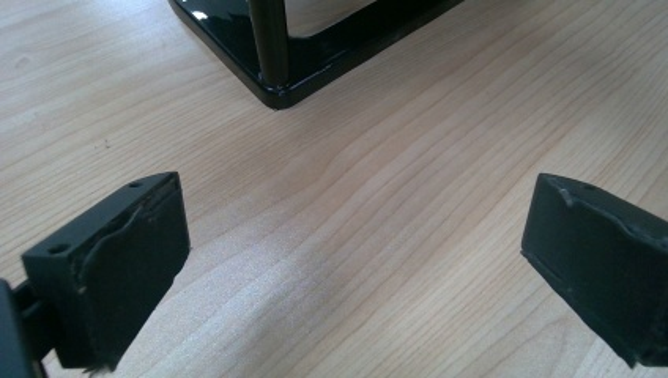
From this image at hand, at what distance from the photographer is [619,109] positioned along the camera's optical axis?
0.207 m

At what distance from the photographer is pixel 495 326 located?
147mm

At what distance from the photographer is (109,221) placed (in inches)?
2.56

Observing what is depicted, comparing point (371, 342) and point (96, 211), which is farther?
point (371, 342)

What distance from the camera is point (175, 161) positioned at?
0.587 feet

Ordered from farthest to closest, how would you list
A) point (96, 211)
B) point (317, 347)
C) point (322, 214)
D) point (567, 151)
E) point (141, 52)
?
point (141, 52) > point (567, 151) > point (322, 214) > point (317, 347) > point (96, 211)

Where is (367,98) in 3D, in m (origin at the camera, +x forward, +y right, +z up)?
(0.204, 0.020, 0.054)

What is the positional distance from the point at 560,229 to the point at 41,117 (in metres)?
0.247

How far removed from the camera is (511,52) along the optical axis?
0.744 feet

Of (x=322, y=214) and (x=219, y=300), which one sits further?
(x=322, y=214)

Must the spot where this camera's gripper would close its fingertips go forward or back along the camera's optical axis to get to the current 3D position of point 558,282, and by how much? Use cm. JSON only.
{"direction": "back", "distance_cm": 3.0}

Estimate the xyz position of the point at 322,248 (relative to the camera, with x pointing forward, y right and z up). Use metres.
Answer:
(0.161, -0.006, -0.028)

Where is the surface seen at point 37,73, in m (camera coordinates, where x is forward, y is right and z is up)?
(0.203, -0.178, 0.069)

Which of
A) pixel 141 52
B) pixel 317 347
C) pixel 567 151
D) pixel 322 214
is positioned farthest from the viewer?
pixel 141 52

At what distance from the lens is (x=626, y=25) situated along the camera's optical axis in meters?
0.245

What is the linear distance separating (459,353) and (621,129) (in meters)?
0.167

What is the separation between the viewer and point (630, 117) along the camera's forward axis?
20.4 centimetres

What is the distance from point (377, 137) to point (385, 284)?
0.080m

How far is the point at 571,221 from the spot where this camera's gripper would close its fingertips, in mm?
56

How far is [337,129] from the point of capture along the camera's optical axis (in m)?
0.192

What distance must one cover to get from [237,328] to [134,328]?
0.258 feet

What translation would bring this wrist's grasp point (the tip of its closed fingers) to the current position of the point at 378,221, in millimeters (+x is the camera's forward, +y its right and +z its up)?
(56, 12, -14)

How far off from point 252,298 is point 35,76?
0.625 feet

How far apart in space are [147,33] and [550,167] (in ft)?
0.851

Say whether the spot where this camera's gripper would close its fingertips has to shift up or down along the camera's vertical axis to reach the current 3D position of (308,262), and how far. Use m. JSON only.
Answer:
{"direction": "down", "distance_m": 0.032}

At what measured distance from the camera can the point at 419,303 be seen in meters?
0.150

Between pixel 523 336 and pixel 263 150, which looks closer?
pixel 523 336
